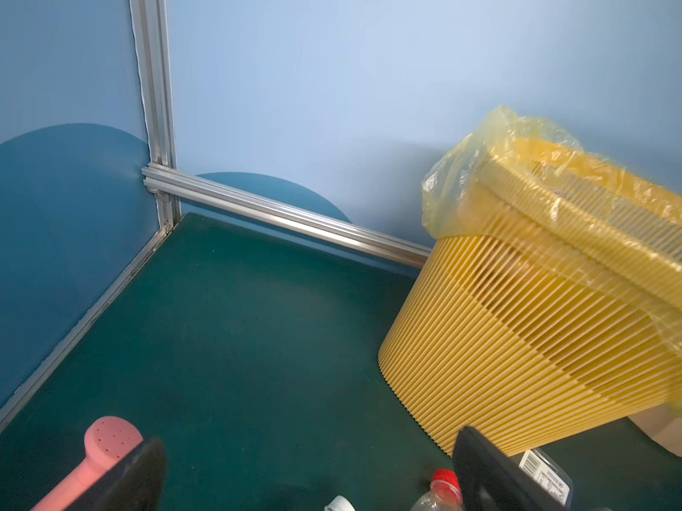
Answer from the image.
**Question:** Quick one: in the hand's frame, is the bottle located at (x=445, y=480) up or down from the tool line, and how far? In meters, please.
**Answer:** down by 0.239 meters

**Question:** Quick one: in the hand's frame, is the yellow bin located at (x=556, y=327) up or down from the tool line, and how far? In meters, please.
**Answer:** down by 0.047 meters

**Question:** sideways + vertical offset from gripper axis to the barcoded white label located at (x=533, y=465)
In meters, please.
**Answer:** right by 0.277 meters; down by 0.249 meters

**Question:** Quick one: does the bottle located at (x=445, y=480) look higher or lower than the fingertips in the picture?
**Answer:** lower

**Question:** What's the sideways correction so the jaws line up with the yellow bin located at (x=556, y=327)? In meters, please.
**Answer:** right by 0.205 meters

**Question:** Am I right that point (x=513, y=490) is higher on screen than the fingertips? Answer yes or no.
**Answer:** no

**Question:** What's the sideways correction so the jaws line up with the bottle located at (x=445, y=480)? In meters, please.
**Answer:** right by 0.159 meters

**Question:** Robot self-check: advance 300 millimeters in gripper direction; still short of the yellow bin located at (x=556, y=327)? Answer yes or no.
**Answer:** no

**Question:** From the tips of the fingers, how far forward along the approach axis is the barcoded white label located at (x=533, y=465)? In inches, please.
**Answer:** 5.9 inches

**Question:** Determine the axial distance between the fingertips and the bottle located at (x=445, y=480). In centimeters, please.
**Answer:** 12.9 centimeters

